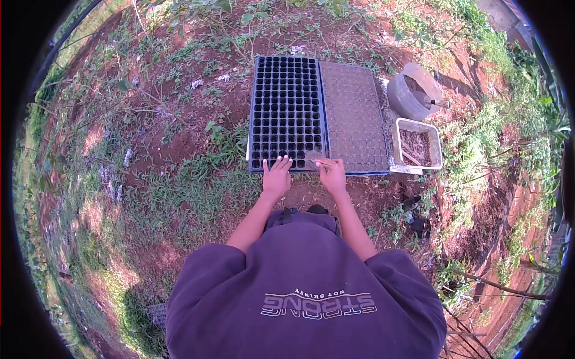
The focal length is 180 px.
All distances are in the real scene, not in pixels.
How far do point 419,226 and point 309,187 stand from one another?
1013 mm

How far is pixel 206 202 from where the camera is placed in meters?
1.362

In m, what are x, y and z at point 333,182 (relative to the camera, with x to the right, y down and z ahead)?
(0.110, 0.004, 0.511)

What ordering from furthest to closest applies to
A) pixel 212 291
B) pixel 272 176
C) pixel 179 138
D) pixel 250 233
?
pixel 179 138 → pixel 272 176 → pixel 250 233 → pixel 212 291

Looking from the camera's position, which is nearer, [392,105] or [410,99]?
[410,99]

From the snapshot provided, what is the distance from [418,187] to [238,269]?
1651mm

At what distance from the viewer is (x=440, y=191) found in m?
1.405

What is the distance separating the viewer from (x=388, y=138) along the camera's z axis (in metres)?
0.747

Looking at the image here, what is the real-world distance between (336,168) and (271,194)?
0.200m

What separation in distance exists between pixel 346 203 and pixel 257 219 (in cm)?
23.8

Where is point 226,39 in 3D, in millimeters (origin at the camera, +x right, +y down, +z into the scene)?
(-768, -1589, 1498)

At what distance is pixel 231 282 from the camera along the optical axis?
231 mm

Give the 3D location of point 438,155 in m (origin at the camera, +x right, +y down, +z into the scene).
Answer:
(0.718, -0.128, 0.707)

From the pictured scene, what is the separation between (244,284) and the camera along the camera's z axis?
0.230m

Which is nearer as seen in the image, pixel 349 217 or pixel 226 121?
pixel 349 217

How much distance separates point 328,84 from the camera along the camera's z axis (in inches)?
27.47

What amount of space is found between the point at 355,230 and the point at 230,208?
115.4 cm

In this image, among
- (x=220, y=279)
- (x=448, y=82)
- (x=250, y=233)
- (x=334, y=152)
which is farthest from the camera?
(x=448, y=82)

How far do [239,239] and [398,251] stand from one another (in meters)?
0.378

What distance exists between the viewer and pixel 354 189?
1473 mm

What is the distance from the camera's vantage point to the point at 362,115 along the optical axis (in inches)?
27.53

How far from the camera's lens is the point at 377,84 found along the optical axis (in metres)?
0.776
